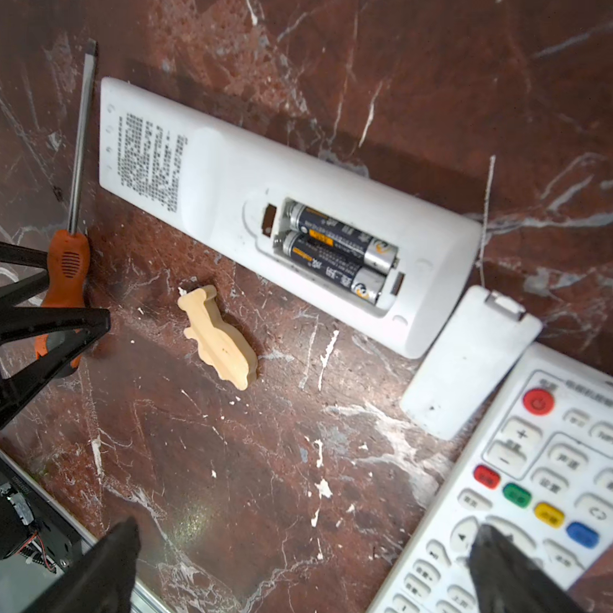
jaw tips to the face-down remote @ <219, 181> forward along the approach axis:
0.102 m
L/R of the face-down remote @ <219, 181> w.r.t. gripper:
left
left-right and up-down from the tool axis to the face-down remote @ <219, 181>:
left by 0.031 m and up by 0.068 m
